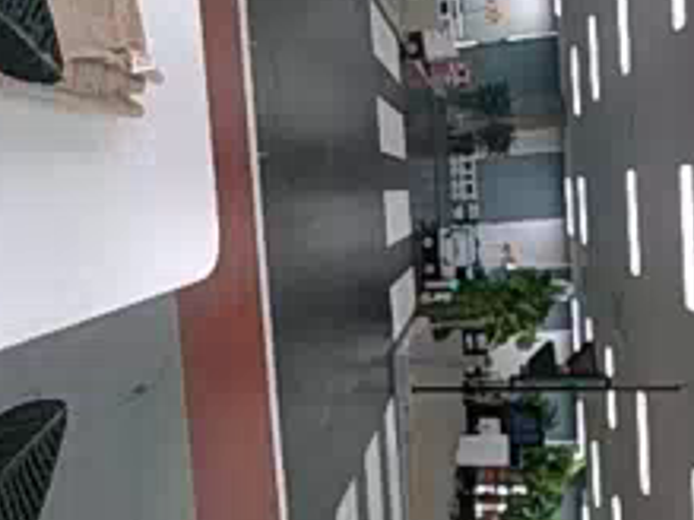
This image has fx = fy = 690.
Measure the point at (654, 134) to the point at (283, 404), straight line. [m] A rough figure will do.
5.50 m

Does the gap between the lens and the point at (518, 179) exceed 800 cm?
Yes

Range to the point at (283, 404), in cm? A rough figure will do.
337 cm

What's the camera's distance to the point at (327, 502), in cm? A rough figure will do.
409 cm

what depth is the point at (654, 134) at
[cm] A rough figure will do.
712 cm

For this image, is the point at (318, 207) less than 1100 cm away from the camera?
Yes

